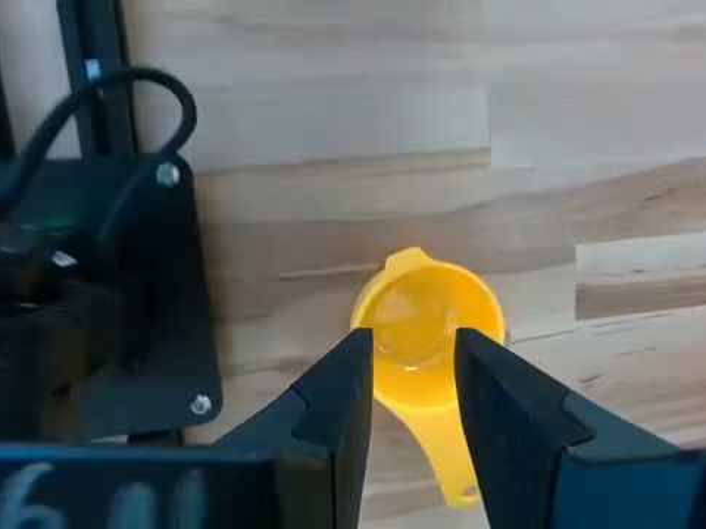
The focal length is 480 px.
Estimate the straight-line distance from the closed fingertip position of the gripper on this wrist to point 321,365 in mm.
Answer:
32

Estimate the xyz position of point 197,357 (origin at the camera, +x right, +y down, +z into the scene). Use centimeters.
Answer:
(-7.1, 4.3, 22.3)

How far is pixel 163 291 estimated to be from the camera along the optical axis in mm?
217

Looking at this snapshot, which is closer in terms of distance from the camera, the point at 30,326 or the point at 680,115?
the point at 30,326

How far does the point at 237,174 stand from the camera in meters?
0.237

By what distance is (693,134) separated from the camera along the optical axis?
25.9 centimetres

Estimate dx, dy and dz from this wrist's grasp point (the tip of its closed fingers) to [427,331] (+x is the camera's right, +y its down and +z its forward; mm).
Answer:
(23, 14, 135)

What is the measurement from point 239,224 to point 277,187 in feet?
0.087

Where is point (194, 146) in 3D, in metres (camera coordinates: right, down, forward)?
(-0.076, -0.057, 0.233)

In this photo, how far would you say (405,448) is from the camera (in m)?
0.270

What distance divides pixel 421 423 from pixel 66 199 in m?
0.185

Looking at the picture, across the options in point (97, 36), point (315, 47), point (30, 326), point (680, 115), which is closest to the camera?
point (30, 326)

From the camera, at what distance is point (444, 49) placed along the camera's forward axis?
0.239m

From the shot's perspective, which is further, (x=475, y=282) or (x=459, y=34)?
(x=459, y=34)

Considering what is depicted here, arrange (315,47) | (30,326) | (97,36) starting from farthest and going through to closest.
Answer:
(315,47) > (97,36) > (30,326)

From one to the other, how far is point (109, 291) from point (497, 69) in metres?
0.210

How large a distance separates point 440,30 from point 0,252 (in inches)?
8.19

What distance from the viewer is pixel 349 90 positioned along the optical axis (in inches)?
9.33

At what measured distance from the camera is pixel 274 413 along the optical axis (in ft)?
0.219

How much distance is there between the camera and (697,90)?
0.256 metres

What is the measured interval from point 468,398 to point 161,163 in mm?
171

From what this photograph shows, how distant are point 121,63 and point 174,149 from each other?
0.042 metres

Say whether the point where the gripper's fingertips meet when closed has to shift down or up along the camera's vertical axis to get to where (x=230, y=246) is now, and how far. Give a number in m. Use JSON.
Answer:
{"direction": "up", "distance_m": 0.029}

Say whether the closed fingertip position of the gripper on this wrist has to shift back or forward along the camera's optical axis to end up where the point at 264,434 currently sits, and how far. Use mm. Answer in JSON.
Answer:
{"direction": "back", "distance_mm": 48}

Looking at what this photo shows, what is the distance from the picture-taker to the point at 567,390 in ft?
0.241

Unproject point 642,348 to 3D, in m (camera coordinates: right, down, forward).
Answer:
(0.174, 0.051, 0.277)
